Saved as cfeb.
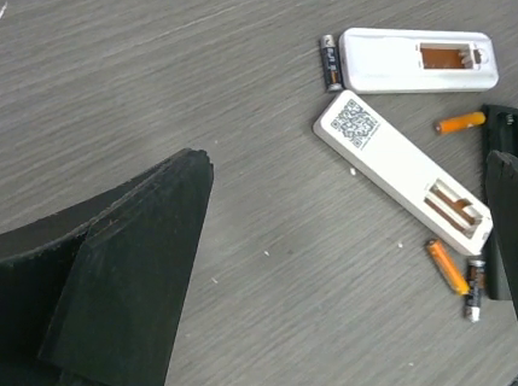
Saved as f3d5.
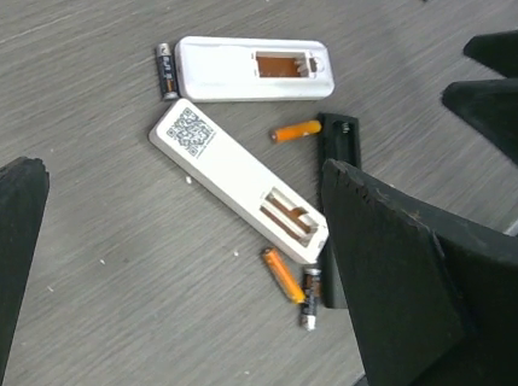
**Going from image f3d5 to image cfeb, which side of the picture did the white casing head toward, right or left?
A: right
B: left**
A

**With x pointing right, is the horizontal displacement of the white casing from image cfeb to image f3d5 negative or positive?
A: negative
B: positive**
A

